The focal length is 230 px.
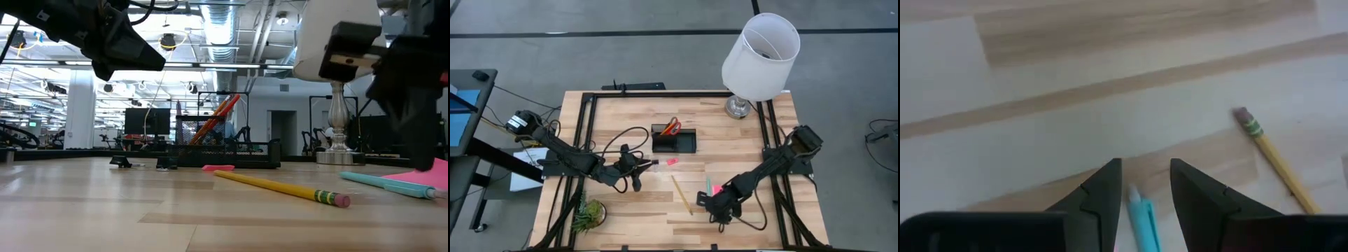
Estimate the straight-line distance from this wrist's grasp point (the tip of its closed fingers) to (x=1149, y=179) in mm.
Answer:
23

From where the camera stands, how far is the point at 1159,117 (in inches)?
5.13

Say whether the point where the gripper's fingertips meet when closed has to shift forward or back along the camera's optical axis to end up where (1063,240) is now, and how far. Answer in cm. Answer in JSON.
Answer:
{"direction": "back", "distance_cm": 7.3}

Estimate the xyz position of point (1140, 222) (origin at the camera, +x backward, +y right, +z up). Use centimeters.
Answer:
(-12.2, 0.8, -5.1)

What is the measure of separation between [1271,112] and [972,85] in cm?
17.5

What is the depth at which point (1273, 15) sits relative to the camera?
150 millimetres

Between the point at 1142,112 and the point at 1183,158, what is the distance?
0.037 metres

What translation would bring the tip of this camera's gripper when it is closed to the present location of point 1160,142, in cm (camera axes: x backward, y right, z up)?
(-2.1, 1.0, 1.0)

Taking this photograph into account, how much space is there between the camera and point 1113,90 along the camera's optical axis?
4.86 inches

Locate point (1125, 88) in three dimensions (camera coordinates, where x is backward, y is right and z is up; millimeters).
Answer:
(-125, 0, 21)

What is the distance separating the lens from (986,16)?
0.108 m

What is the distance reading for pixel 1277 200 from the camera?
0.501ft

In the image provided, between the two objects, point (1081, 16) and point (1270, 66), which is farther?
point (1270, 66)

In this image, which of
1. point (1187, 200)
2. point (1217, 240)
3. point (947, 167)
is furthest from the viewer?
point (947, 167)

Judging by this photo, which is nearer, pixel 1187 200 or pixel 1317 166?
pixel 1187 200

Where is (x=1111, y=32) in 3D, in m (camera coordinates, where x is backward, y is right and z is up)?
(-0.123, -0.008, 0.051)

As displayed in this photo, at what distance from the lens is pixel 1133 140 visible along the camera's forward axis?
127 millimetres

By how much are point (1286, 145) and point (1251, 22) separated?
86 mm

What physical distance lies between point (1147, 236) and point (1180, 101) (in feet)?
0.254

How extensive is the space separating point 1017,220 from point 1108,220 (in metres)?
0.040

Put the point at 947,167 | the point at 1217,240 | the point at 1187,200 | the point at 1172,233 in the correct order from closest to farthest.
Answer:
the point at 1217,240, the point at 1187,200, the point at 947,167, the point at 1172,233

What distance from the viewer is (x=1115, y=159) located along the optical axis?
103mm

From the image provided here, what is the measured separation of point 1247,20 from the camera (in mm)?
145

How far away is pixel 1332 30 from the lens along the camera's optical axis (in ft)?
0.534

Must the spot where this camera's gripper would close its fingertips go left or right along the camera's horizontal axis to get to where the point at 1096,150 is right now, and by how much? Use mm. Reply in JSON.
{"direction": "left", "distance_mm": 26}

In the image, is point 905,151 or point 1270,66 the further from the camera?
point 1270,66

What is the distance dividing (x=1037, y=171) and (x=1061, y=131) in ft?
0.076
